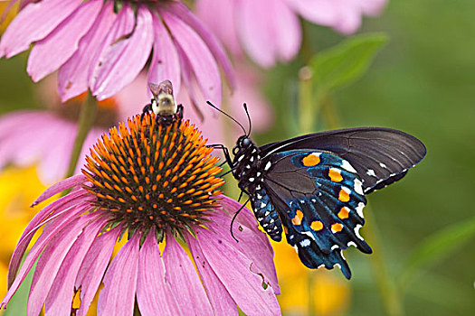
Does the flower disc florets seen at (155, 175) surpass 2cm in width? Answer yes or no. Answer: Yes.
Which is nearer to the camera, would you say: the drooping petal seen at (38, 224) or the butterfly seen at (322, 185)? Reply in plain English. Answer: In the comparison between the drooping petal seen at (38, 224) and the butterfly seen at (322, 185), the closer to the camera is the drooping petal.
